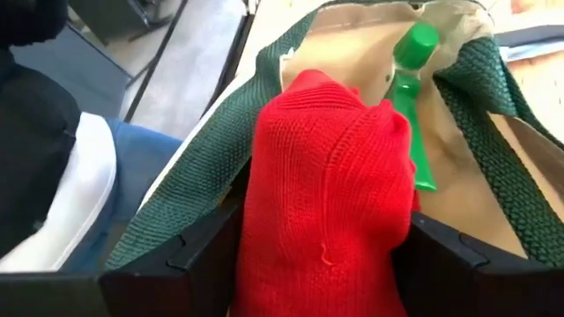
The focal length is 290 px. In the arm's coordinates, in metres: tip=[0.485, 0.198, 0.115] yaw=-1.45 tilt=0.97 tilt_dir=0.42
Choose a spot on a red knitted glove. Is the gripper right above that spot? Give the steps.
Red knitted glove: pixel (326, 194)
Where the gripper would land: (315, 205)
Gap right in the image ≈ 0.013 m
Gap up in the image ≈ -0.009 m, ignoring height (the point only appears above the landing spot because of the viewpoint)
Image right, in the arm's axes = (cos(yaw), sin(yaw)) = (cos(-1.45), sin(-1.45)) = (0.121, -0.993)
Image up, in the arm's axes = (-sin(yaw), cos(yaw)) = (0.993, 0.121)
Move = gap right × image right + gap up × image up = 0.013 × (0.121, -0.993) + (-0.009) × (0.993, 0.121) = (-0.007, -0.014) m
Target = tip + move = (0.485, 0.198) + (-0.007, -0.014) = (0.478, 0.184) m
Distance to move = √((-0.007)² + (-0.014)²) = 0.016 m
Lined up (within 0.02 m)? 0.016 < 0.02, so yes
